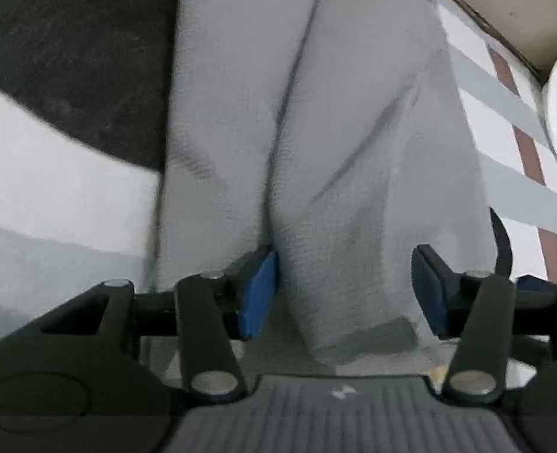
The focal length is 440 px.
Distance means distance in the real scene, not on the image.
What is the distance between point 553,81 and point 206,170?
621mm

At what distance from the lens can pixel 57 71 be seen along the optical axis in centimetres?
16.8

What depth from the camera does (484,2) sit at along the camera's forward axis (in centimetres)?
49.7

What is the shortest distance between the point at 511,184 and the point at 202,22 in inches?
14.47

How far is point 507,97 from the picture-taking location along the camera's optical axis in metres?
0.498

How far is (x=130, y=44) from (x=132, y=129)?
0.046 meters

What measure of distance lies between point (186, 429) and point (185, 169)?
129 millimetres

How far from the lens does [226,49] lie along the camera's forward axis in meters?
0.199

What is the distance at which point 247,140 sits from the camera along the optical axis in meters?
0.191

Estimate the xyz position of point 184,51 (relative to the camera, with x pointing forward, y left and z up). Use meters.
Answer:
(0.188, 0.045, 0.078)

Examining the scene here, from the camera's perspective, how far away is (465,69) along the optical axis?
43.2 cm

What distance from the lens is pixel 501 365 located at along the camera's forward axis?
65mm

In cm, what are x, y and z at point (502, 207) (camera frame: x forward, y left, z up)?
(38.7, -21.5, 1.4)

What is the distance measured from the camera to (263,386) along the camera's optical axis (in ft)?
0.226

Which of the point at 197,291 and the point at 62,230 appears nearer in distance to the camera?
the point at 197,291

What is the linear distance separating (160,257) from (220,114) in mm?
68

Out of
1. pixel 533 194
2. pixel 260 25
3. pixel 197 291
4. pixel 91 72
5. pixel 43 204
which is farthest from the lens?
pixel 533 194

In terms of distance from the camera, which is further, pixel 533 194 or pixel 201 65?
pixel 533 194

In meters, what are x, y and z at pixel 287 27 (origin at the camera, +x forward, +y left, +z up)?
(0.230, -0.003, 0.111)

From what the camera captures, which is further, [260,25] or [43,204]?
[260,25]

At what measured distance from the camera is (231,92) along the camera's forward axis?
0.195m

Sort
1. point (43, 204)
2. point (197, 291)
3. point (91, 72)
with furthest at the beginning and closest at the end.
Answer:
point (91, 72) → point (43, 204) → point (197, 291)

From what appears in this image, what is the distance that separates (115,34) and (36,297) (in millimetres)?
127
